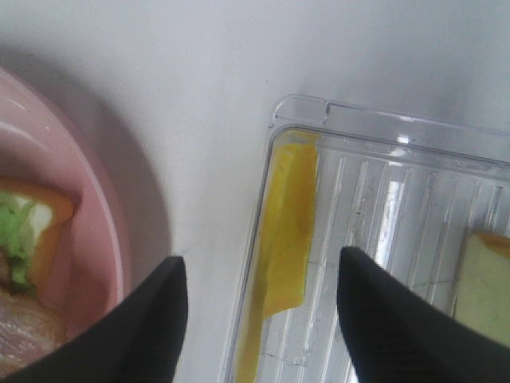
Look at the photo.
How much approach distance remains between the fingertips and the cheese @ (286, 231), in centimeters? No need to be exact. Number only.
5
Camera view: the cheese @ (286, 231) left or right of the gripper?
right
